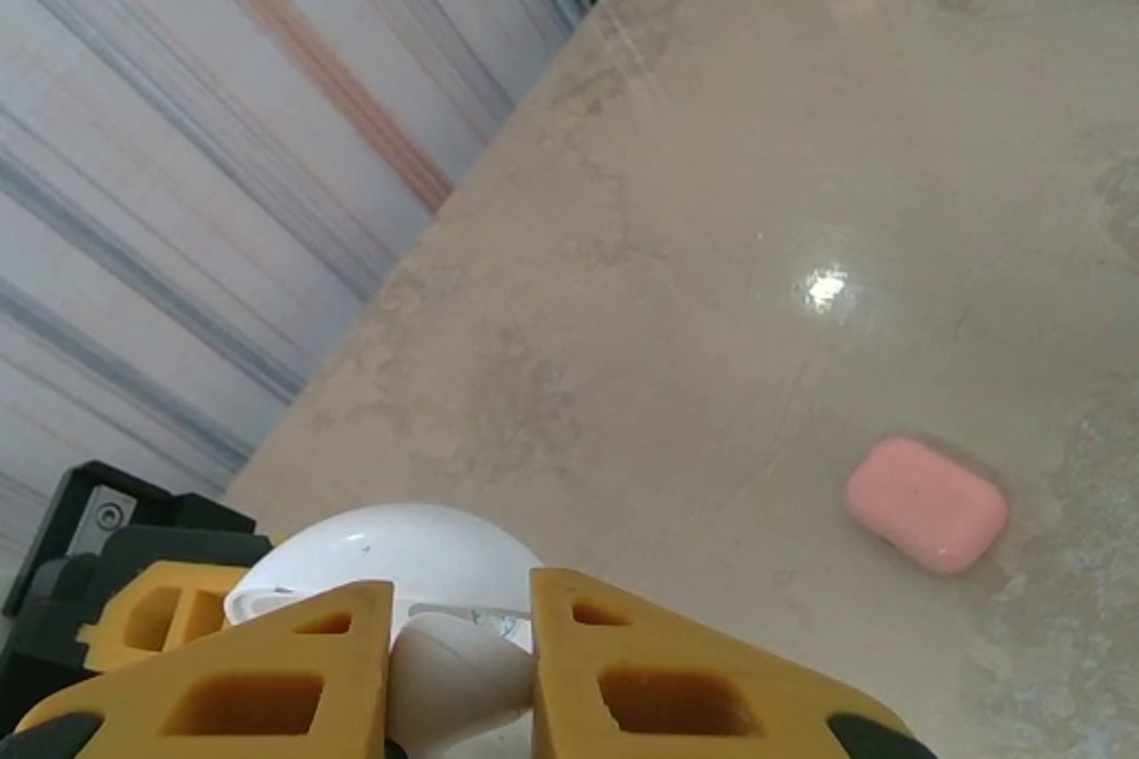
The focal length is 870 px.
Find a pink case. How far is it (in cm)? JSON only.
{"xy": [938, 512], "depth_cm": 35.9}
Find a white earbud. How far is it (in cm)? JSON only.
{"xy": [459, 681], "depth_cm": 9.0}
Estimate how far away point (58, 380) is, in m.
0.655
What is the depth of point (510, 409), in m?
0.561
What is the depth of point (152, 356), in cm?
69.3
